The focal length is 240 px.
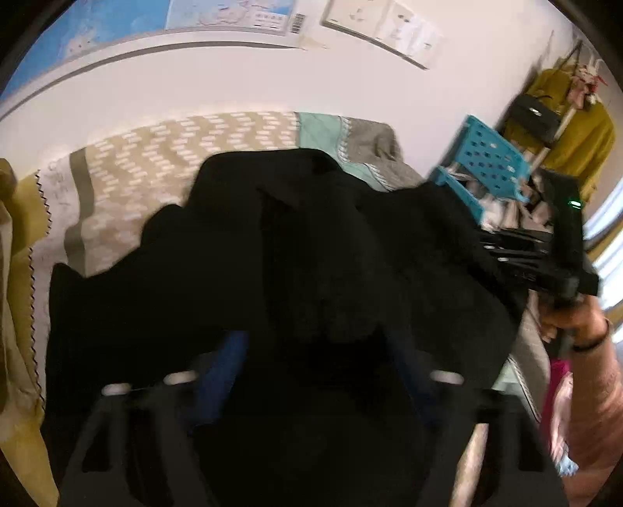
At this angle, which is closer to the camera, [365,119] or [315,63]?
[315,63]

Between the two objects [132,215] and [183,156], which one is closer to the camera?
[132,215]

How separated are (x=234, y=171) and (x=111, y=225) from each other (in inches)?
4.84

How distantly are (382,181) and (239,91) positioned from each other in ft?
0.759

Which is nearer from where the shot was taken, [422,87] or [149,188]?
[149,188]

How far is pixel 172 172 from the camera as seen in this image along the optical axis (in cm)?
22.1

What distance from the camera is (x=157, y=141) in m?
0.197

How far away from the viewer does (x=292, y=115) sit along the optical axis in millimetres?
279

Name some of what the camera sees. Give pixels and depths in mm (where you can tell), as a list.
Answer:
- large black garment [296, 250]
- patterned cover [129, 183]: 196 mm
- black bag [541, 113]

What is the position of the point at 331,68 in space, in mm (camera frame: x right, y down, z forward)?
(28, -277, 247)

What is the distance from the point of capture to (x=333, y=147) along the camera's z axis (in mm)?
345

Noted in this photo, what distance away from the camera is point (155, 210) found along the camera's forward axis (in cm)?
17.4

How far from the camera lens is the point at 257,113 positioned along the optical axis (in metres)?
0.252

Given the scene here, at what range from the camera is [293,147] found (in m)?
0.295

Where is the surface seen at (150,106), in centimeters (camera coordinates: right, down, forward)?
(-17.6, -17.5, 17.0)

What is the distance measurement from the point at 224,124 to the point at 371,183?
20.8cm

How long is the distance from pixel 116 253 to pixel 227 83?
21.8 centimetres

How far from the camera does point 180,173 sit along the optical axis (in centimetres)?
22.4
